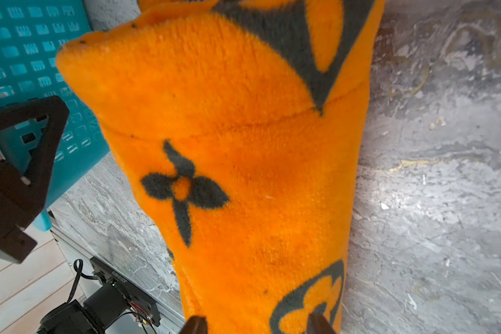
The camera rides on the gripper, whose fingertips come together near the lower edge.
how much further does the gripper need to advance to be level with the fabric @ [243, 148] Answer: 2.9 cm from the fingertips.
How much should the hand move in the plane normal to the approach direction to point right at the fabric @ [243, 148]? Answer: Shift 0.8 cm left and 5.3 cm up.
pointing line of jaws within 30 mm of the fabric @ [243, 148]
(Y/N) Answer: N
